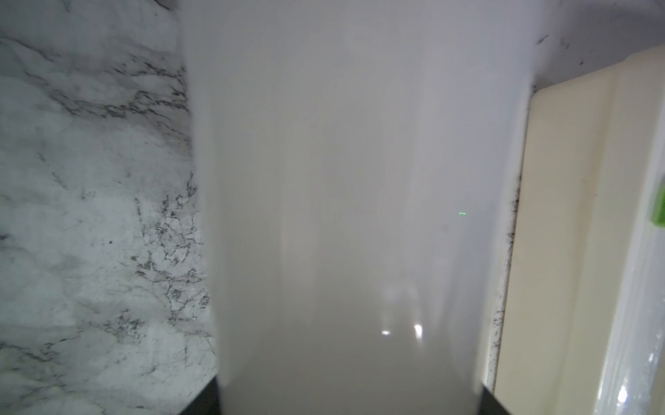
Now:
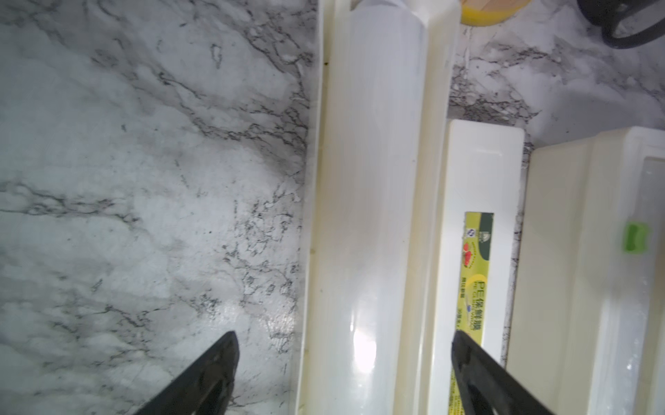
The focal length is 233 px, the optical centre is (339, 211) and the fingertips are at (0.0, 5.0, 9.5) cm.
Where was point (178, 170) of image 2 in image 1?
[46, 166]
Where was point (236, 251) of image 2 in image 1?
[150, 261]
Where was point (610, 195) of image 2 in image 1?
[638, 147]
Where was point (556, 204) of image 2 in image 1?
[563, 164]
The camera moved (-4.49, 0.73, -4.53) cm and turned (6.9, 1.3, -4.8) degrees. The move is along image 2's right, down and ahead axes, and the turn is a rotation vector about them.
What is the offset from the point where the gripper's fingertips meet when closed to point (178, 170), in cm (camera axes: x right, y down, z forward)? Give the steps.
Same point in image 1: (46, 166)
Lens distortion: small
With the camera's turn undone = (46, 166) rotated by (-6.9, -1.3, 4.8) degrees = (43, 169)
Disparity in x = 43 - 178 = -135 px
Pixels from centre = 43 - 339 = -296 px
Depth = (focal length · move right - pixels from centre · move ahead) / disparity = (233 · (-4.49) - (-296) · (-4.53)) / (-135) = (-1046.17 - 1340.88) / (-135) = -2387.05 / (-135) = 17.7 cm
Right of the camera = (x - centre x) · depth / focal length = (178 - 339) · 17.7 / 233 = -12.2 cm
Down from the camera = (y - centre y) · depth / focal length = (170 - 211) · 17.7 / 233 = -3.1 cm
Offset = (right, down, depth) - fingertips = (-12.2, -3.1, 17.7) - (0.0, 5.0, 9.5) = (-12.2, -8.1, 8.2) cm
Would the fingertips close on that exact spot? no
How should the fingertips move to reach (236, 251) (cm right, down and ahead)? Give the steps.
Same point in image 1: (150, 261)
Lens distortion: small
With the camera's turn undone = (150, 261) rotated by (-6.9, -1.3, 4.8) degrees = (130, 275)
Disparity in x = 130 - 236 = -106 px
Pixels from centre = 130 - 339 = -209 px
Depth = (focal length · move right - pixels from centre · move ahead) / disparity = (233 · (-4.49) - (-209) · (-4.53)) / (-106) = (-1046.17 - 946.77) / (-106) = -1992.94 / (-106) = 18.8 cm
Right of the camera ≈ -8.4 cm
Down from the camera ≈ 3.0 cm
Offset = (right, down, depth) - fingertips = (-8.4, 3.0, 18.8) - (0.0, 5.0, 9.5) = (-8.4, -2.0, 9.3) cm
Would the fingertips close on that exact spot? no
